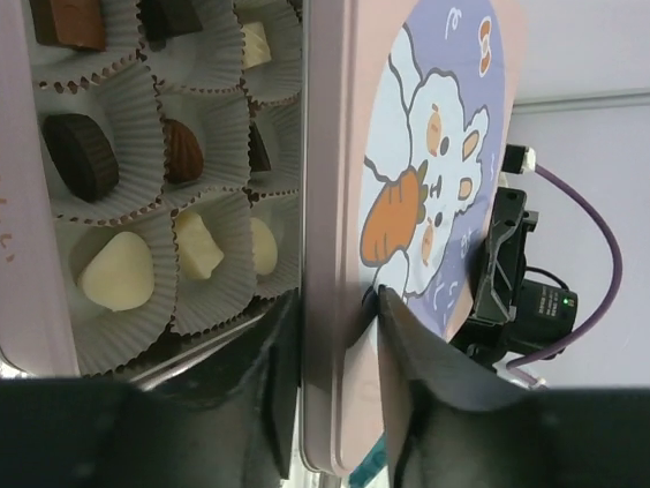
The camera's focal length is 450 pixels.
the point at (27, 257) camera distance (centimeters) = 16
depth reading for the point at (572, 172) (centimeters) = 94
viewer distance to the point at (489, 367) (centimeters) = 43
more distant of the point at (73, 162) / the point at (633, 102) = point at (633, 102)
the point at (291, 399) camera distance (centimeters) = 10
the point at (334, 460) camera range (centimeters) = 13
